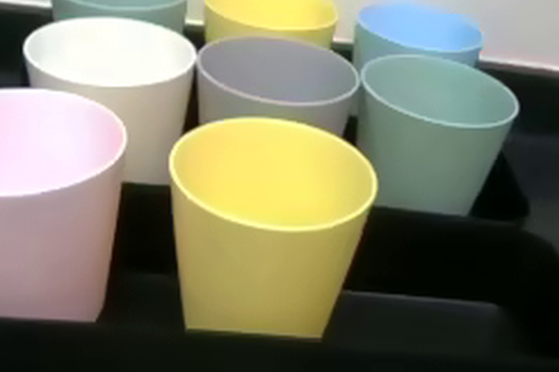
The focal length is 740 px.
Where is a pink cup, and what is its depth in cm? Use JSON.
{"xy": [10, 151], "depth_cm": 28.7}
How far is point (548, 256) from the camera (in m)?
0.33
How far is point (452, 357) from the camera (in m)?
0.27
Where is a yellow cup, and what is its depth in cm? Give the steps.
Position in the image: (274, 183)
Opposite edges: (272, 119), (272, 334)
Size in the image = 334 - 119 = 215 px
True size ≈ 8.4 cm
Distance from the camera = focal length * true size / size in the image = 740 * 8.4 / 215 = 28.9 cm
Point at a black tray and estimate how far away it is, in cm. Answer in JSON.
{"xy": [462, 332], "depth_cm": 33.8}
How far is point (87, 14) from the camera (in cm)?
38.6
